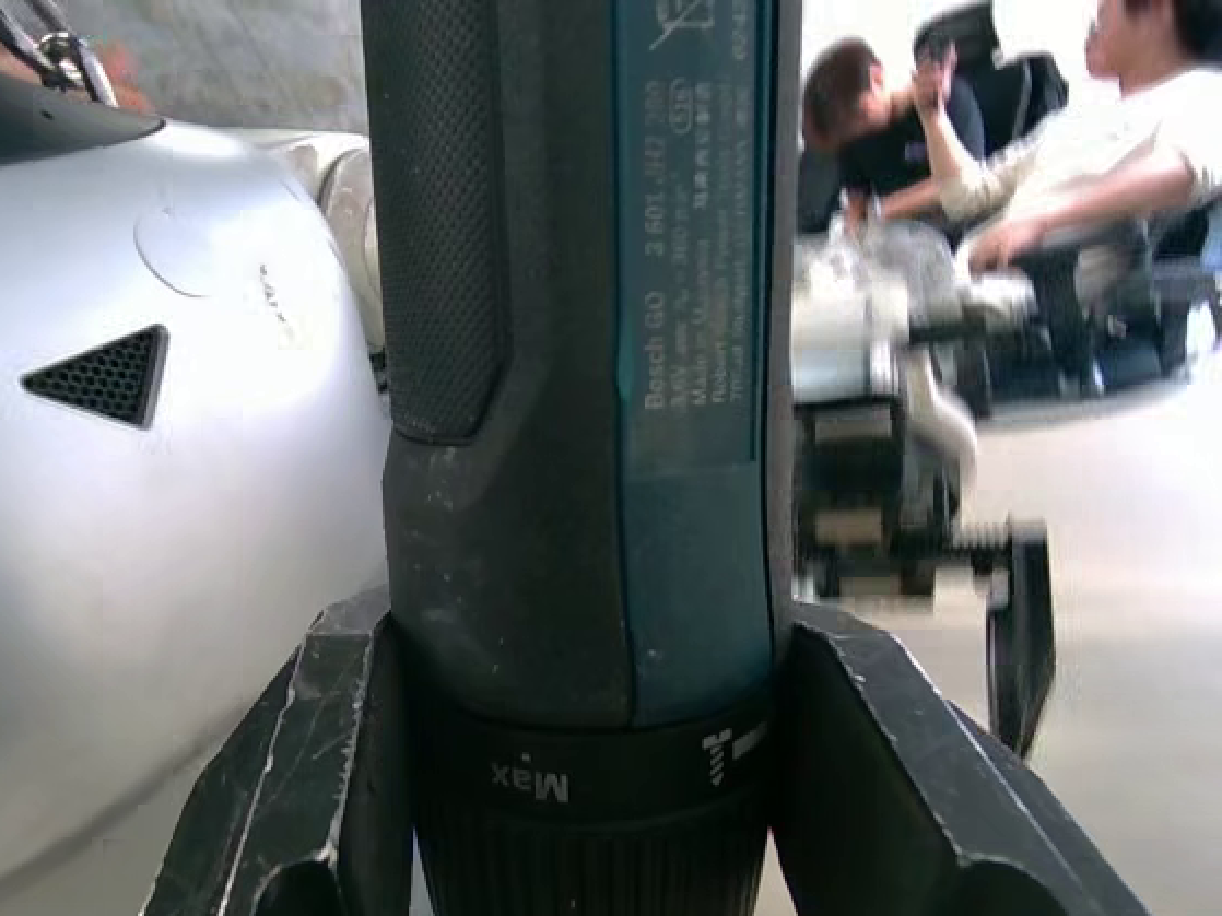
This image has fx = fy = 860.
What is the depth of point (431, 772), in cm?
8.2
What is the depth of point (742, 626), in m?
0.074
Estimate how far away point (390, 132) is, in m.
0.067
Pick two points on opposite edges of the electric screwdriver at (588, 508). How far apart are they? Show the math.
True span ≈ 3.5 cm
Edges: (385, 508), (790, 508)
Apparent span = 790 − 385 = 405 px
